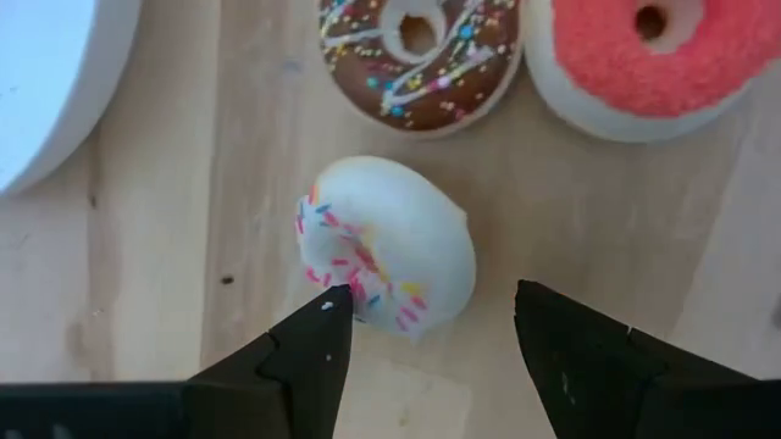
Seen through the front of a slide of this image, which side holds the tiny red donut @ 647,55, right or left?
right

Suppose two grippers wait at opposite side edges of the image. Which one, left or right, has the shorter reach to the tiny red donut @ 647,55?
right

